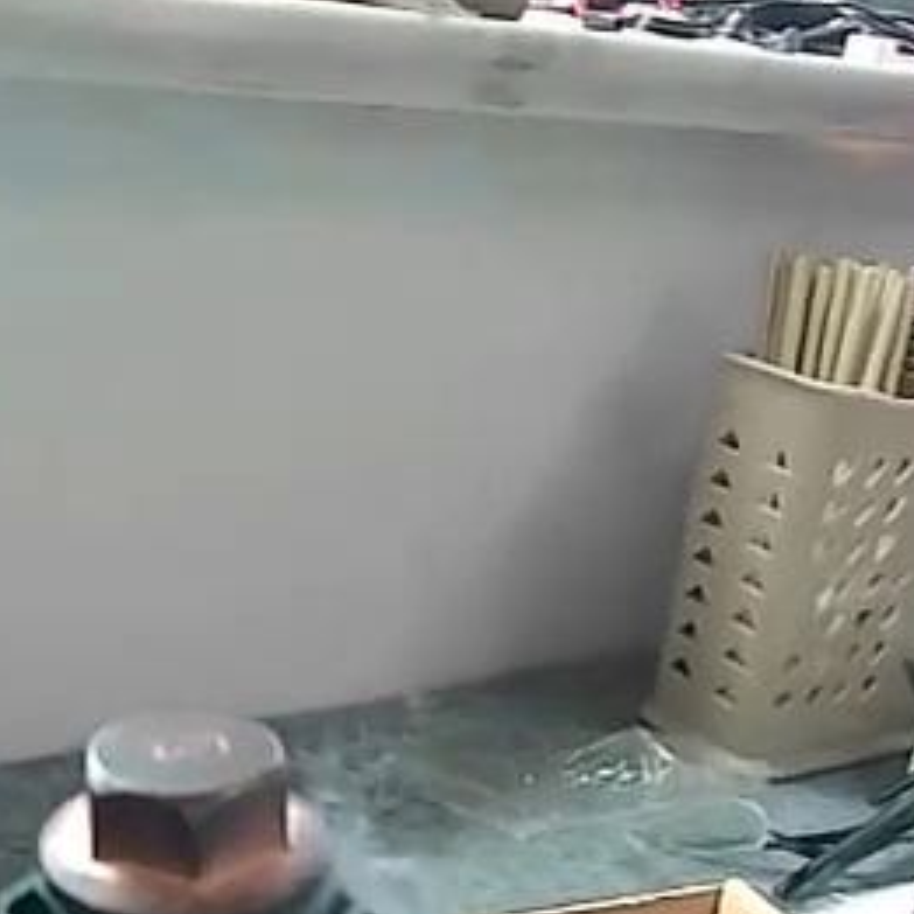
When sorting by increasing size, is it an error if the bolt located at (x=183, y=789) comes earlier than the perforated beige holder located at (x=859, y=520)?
No
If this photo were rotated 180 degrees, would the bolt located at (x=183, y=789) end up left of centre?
No
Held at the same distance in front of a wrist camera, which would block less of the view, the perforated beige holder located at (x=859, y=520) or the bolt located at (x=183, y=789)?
The bolt
